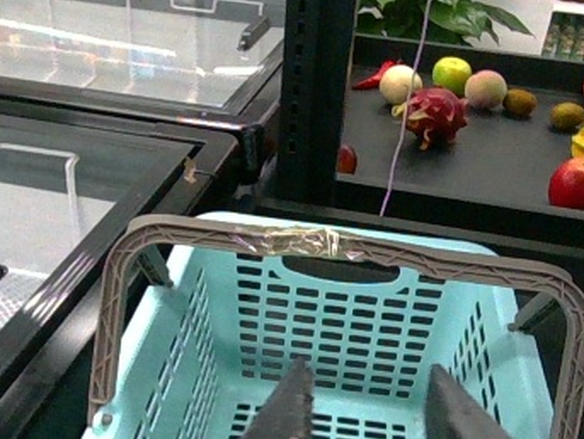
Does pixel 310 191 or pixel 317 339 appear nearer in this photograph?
pixel 317 339

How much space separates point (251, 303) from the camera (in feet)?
2.169

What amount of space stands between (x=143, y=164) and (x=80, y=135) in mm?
94

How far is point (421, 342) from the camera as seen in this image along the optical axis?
2.161 ft

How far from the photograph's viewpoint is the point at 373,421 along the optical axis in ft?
2.235

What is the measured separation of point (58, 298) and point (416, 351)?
1.110 ft

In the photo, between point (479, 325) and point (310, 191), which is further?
point (310, 191)

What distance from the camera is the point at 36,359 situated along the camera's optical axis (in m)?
0.515

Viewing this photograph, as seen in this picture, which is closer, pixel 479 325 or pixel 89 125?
pixel 479 325

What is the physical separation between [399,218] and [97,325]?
2.159 ft

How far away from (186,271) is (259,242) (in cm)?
19.6

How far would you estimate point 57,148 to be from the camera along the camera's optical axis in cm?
87.7

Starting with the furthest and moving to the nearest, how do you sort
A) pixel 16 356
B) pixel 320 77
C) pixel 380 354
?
pixel 320 77 > pixel 380 354 > pixel 16 356

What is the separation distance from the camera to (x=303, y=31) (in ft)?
2.666

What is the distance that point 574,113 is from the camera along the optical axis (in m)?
1.399

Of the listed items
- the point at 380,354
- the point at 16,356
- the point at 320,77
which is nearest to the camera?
the point at 16,356

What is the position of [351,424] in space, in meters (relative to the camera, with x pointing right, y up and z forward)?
(0.060, -0.207, 0.675)

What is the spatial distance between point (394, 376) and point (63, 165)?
0.497 m

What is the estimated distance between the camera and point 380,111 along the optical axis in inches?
55.75

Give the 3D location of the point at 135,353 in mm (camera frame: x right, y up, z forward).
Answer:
(-104, -89, 448)

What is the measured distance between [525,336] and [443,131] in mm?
804

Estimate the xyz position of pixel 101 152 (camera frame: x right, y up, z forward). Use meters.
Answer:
(-0.240, 0.084, 0.863)

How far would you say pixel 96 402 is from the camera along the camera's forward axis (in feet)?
1.330
